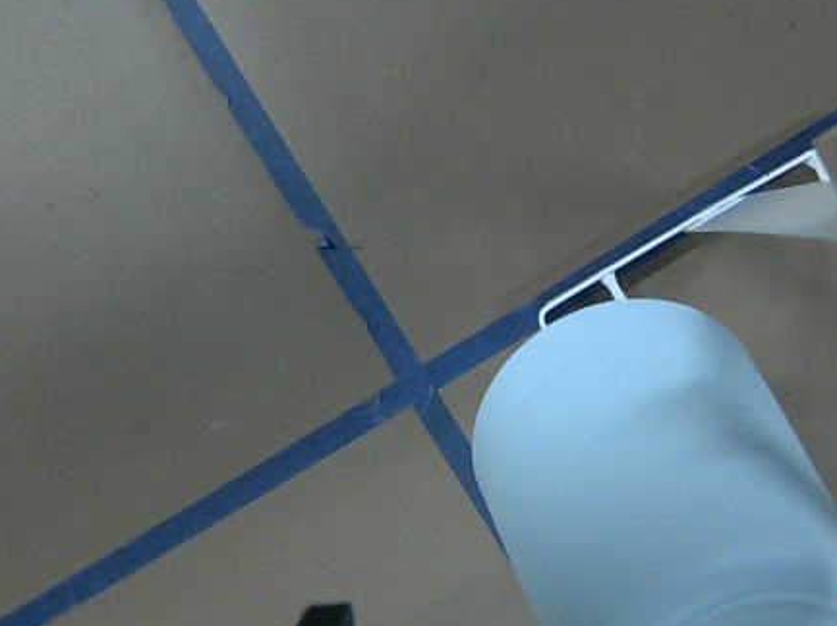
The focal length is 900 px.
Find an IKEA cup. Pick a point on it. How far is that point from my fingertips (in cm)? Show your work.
Where the fingertips would meet: pixel (623, 621), depth ≈ 16.0 cm
IKEA cup: pixel (700, 590), depth ≈ 14.8 cm
Ahead = object depth − fingertip depth = 14.8 − 16.0 = -1.2 cm
Right of the fingertips ≈ 1.2 cm
Down from the fingertips ≈ -1.0 cm
Distance = √(ahead² + right² + down²) = √((-1.2)² + 1.2² + (-1.0)²) = 2.0 cm
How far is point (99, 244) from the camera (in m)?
0.301
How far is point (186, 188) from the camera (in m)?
0.300
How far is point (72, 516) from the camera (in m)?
0.307
